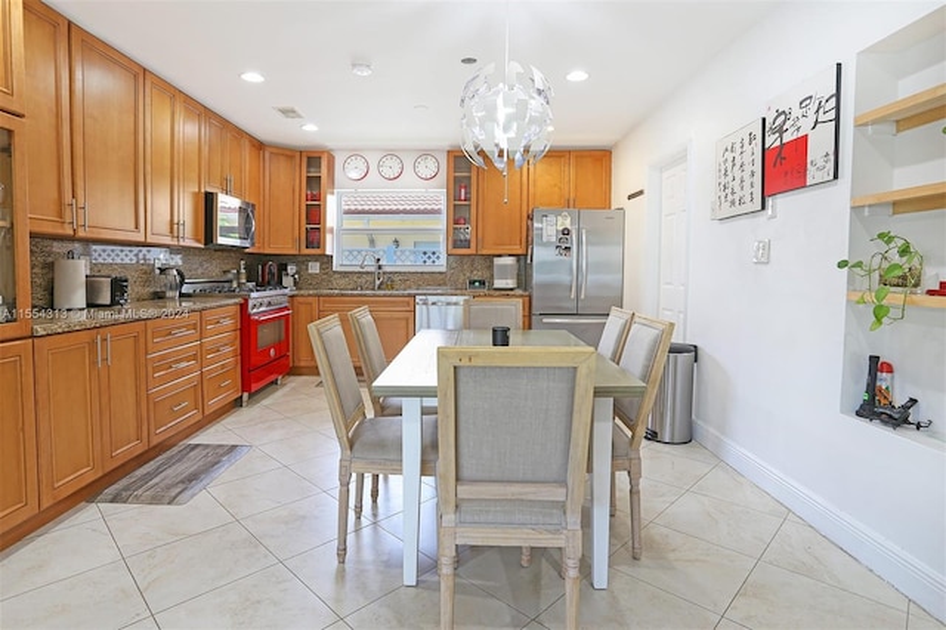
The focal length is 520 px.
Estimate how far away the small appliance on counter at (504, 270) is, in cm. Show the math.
Edge pixels: (505, 255), (505, 289)
True span ≈ 35.9 cm
Span in pixels = 289 - 255 = 34 px
Depth = focal length × true span / span in pixels = 520 × 35.9 / 34 = 549.1 cm
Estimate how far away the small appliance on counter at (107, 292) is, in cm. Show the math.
Edge pixels: (86, 290), (128, 290)
True span ≈ 25.2 cm
Span in pixels = 128 - 86 = 42 px
Depth = focal length × true span / span in pixels = 520 × 25.2 / 42 = 312.0 cm
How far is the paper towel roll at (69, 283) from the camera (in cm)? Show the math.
Edge pixels: (71, 249), (69, 310)
True span ≈ 33.3 cm
Span in pixels = √((71 - 69)² + (310 - 249)²) = 61 px
Depth = focal length × true span / span in pixels = 520 × 33.3 / 61 = 283.9 cm
